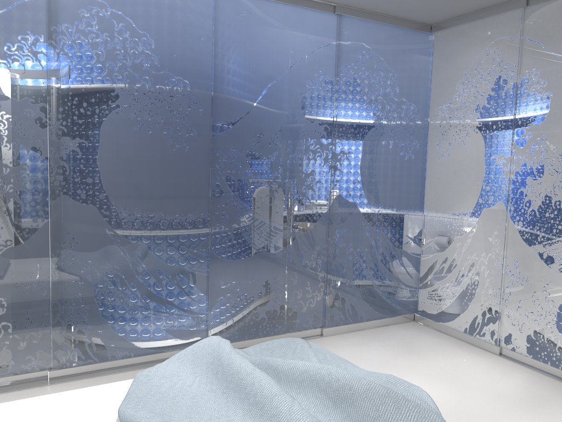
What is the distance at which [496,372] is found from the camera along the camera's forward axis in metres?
3.55

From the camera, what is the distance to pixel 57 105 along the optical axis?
9.99 feet

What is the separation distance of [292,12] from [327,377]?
2788 mm

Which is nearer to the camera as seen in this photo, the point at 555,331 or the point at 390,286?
the point at 555,331

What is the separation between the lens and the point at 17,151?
299cm

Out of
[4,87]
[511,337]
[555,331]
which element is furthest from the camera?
[511,337]

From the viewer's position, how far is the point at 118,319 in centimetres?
336

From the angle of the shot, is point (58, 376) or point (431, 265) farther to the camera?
point (431, 265)

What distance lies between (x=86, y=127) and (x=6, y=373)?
164 centimetres

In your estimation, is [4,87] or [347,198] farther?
[347,198]

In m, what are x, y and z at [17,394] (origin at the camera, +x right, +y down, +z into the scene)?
(-1.62, 1.13, 3.00)

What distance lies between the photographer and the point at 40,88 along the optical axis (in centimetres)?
301

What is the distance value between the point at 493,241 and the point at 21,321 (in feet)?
11.4

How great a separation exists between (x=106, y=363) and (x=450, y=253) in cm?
292

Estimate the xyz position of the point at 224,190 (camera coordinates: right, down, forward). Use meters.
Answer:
(-0.42, -0.15, 3.62)

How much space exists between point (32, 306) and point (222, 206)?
1.42 m

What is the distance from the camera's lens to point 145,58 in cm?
328

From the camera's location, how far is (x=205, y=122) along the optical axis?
11.6 feet

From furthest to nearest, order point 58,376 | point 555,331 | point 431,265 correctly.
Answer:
point 431,265
point 555,331
point 58,376

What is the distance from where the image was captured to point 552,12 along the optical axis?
11.3 ft

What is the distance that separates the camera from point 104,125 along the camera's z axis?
10.5ft

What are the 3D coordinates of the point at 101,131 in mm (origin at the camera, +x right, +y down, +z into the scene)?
(-1173, -523, 3187)

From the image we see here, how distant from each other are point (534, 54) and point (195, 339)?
3278 millimetres
